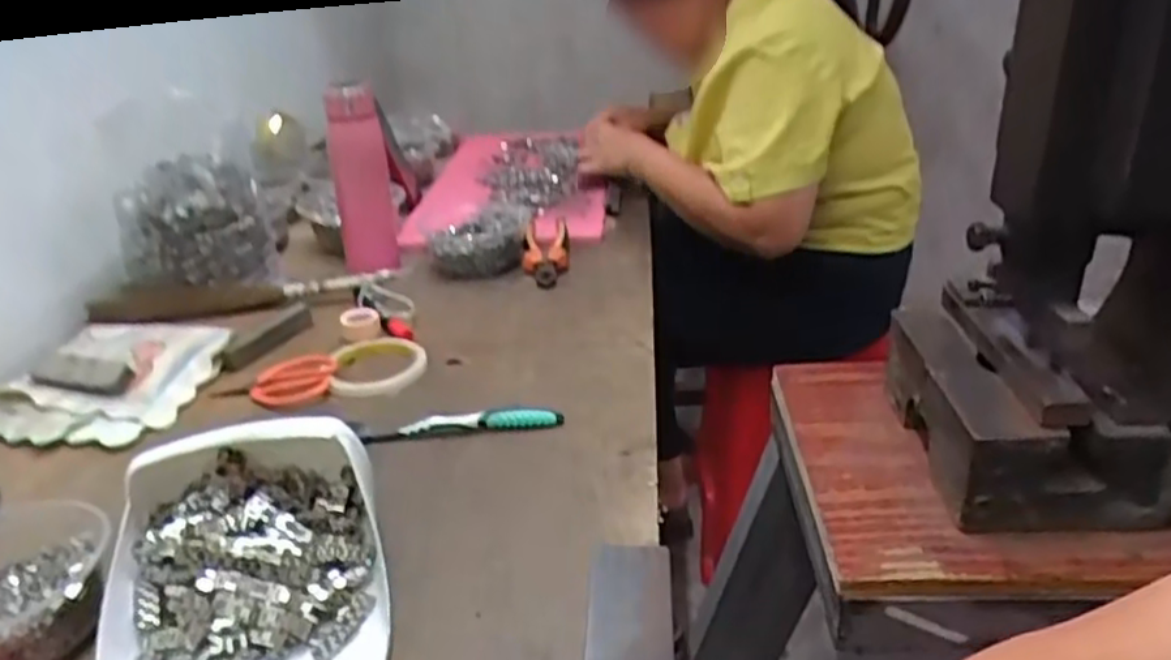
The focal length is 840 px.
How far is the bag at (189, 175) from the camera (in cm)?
94.7
